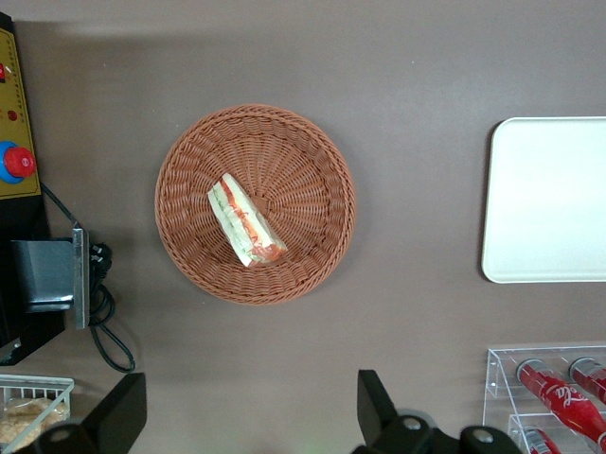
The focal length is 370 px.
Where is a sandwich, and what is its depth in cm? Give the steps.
Pixel: (244, 220)
Edge pixels: (226, 235), (258, 211)
Size in the image = sqrt((258 - 226)**2 + (235 - 211)**2) = 40 px
True size ~ 5.6 cm
Distance = focal length * true size / size in the image = 370 * 5.6 / 40 = 51.8 cm
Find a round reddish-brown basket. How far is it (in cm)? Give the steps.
Pixel: (189, 160)
Edge pixels: (226, 109), (283, 301)
Size in the image = sqrt((283 - 226)**2 + (301 - 109)**2) = 200 px
True size ~ 29.4 cm
Distance = focal length * true size / size in the image = 370 * 29.4 / 200 = 54.4 cm
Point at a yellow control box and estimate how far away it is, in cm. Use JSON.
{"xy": [14, 160], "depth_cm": 51.4}
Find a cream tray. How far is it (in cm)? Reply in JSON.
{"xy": [550, 200], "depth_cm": 58.6}
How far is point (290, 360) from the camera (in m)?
0.63
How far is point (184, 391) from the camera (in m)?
0.64
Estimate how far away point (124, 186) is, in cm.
58.2
